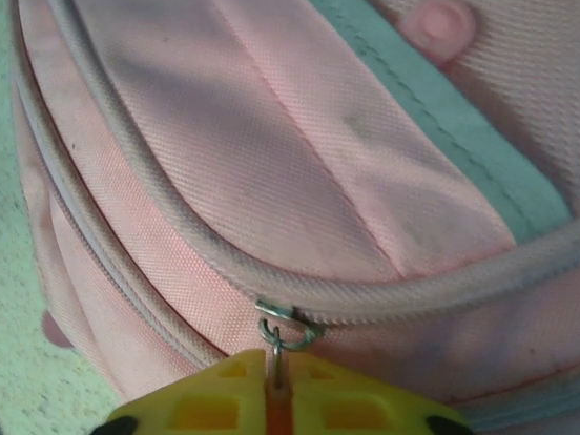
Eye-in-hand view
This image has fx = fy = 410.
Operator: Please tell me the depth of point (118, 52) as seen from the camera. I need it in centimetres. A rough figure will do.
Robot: 10
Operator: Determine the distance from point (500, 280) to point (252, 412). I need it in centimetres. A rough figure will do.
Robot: 5
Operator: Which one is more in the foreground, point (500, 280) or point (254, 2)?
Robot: point (500, 280)
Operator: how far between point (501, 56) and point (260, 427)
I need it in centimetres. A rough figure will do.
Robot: 8
